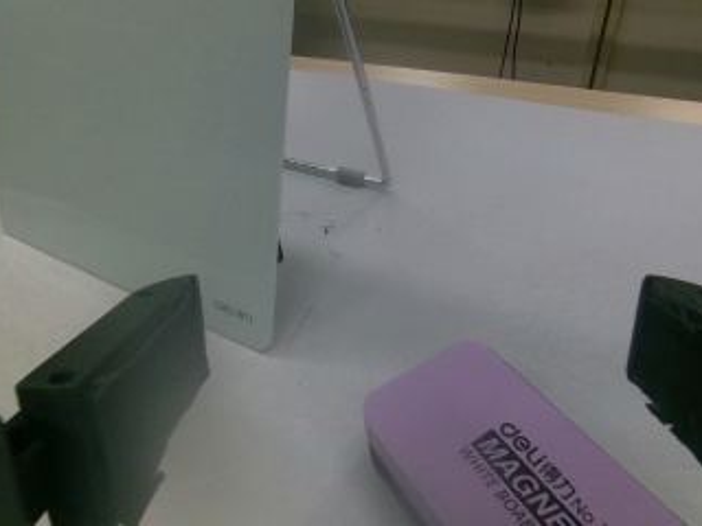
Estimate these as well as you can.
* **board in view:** yes
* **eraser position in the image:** (505, 461)
